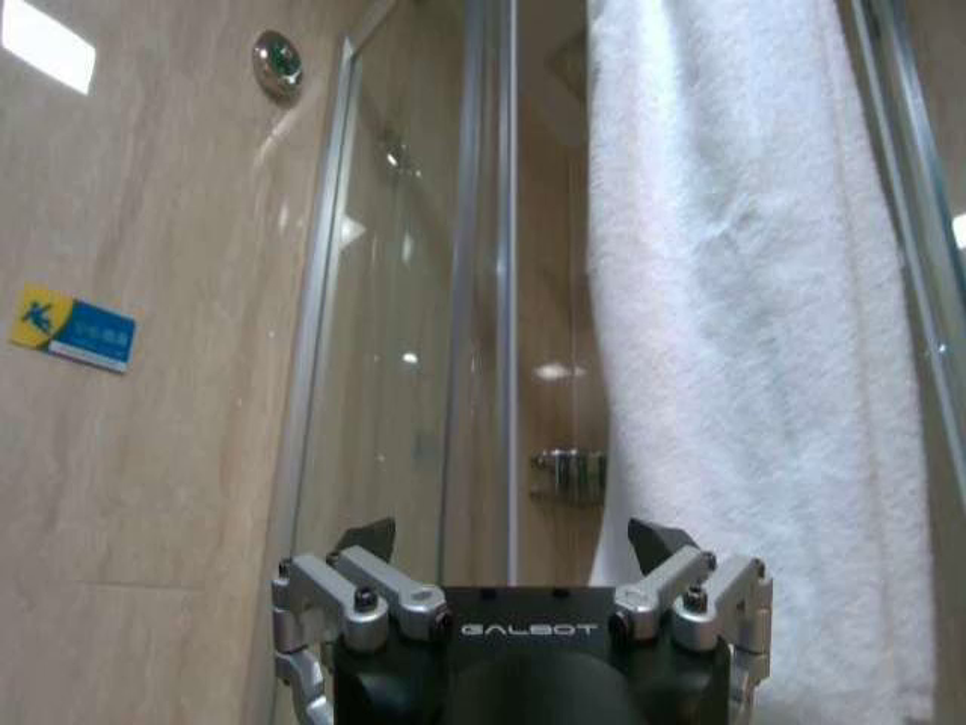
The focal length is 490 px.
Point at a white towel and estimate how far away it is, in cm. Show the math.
Pixel: (740, 334)
Endpoints: (606, 381), (909, 340)
Apparent span = sqrt((909 - 606)**2 + (381 - 340)**2) = 306 px
Actual span ~ 25.0 cm
Depth = focal length * actual span / apparent span = 490 * 25.0 / 306 = 40.0 cm
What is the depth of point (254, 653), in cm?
72.9
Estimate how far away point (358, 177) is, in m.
0.964
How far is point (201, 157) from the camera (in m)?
0.804
